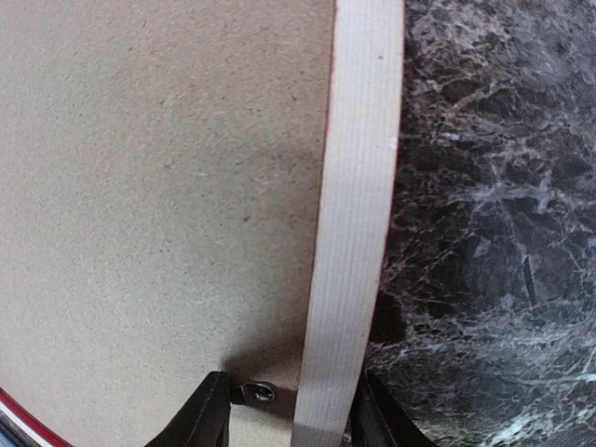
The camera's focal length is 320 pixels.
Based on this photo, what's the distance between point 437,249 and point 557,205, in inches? 1.7 in
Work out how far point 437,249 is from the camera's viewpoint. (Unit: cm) I'd estimate 8.4 cm.
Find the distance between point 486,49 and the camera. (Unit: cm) The camera is 7.0 cm from point 486,49.
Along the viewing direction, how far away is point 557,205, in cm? About 7.2 cm.
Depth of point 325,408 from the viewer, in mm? 78 mm.
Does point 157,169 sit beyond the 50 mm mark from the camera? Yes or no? Yes
